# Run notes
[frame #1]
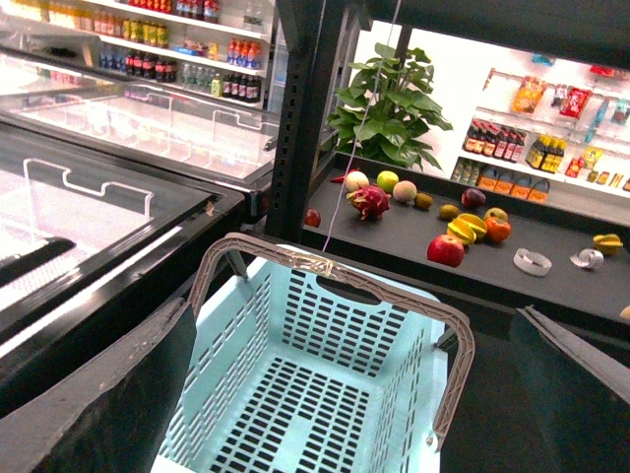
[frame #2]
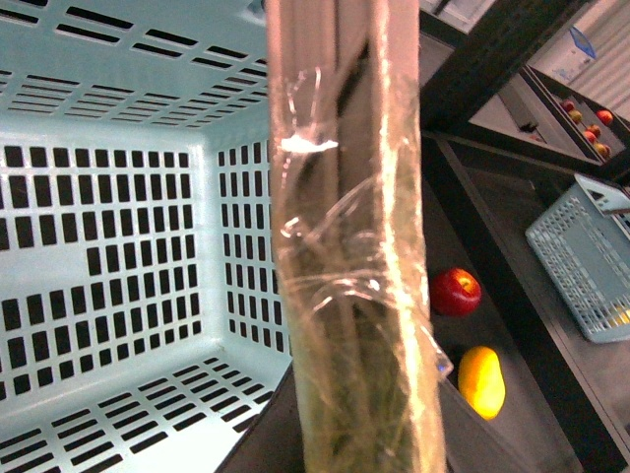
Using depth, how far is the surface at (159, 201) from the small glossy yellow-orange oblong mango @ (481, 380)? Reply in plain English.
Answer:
I'd say 52.6 centimetres.
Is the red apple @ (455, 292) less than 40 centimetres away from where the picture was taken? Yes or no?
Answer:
No
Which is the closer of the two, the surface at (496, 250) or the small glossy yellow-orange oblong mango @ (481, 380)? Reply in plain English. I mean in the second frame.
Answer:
That's the small glossy yellow-orange oblong mango @ (481, 380).
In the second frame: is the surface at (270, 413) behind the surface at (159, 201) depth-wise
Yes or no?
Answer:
No
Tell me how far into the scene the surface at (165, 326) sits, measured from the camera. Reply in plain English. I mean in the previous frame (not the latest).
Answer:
Close to 8.3 centimetres.
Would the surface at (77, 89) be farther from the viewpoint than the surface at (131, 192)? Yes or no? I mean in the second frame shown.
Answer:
No
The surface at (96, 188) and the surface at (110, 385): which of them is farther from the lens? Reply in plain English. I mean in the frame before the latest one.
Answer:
Looks like the surface at (96, 188).
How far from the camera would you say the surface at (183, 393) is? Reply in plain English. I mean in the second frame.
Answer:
I'd say 30.5 centimetres.
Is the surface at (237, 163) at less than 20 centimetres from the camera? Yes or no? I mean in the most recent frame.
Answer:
No
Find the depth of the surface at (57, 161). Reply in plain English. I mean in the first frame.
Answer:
Close to 92.2 centimetres.
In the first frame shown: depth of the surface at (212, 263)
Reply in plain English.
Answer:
About 40.9 centimetres.
